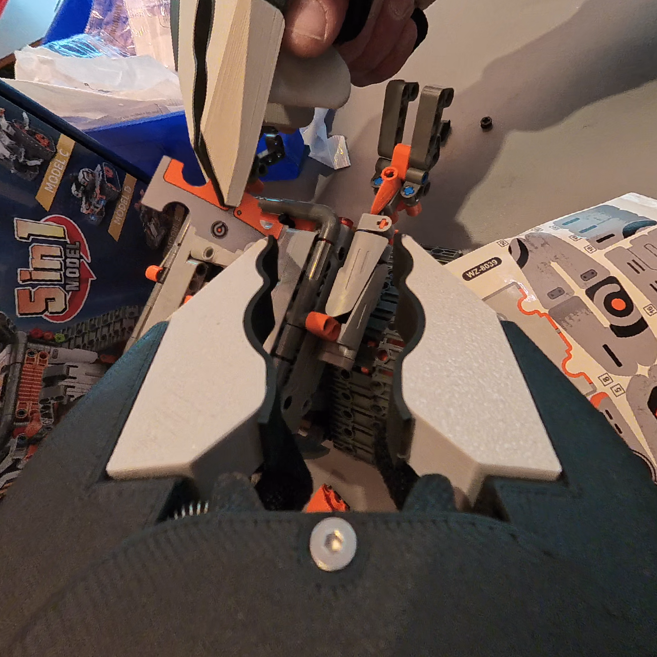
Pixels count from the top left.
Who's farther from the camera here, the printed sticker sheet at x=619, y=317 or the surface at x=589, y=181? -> The surface at x=589, y=181.
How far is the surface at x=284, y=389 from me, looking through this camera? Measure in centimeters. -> 15.5 centimeters.
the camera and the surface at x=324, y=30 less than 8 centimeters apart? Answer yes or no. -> No.
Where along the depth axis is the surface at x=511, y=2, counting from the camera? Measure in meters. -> 0.265 meters.
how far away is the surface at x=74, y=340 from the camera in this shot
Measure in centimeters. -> 23.6 centimeters.
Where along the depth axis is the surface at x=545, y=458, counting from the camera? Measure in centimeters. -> 6.5 centimeters.
